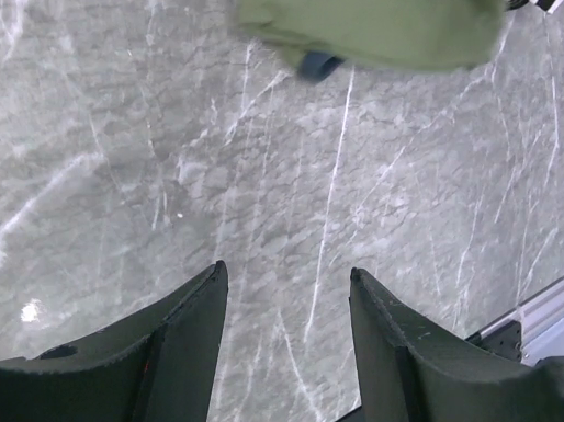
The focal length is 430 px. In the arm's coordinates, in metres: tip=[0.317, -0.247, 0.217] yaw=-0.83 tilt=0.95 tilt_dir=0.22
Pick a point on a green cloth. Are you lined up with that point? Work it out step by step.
Green cloth: pixel (419, 13)
Where the gripper would land if lowered straight down: (140, 223)
Error right in the picture ≈ 0.211 m
Error up in the picture ≈ 0.173 m
Picture right, in the arm's axes = (cos(yaw), sin(yaw)) = (cos(-0.83), sin(-0.83)) = (0.675, -0.738)
Picture up, in the arm's axes = (-sin(yaw), cos(yaw)) = (0.738, 0.675)
Move = error right × picture right + error up × picture up = 0.211 × (0.675, -0.738) + 0.173 × (0.738, 0.675) = (0.270, -0.039) m
New position = tip + move = (0.317, -0.247) + (0.270, -0.039) = (0.587, -0.286) m
Length of the move = √(0.270² + (-0.039)²) = 0.273 m
Lined up (within 0.02 m)? 0.273 ≥ 0.02, so no
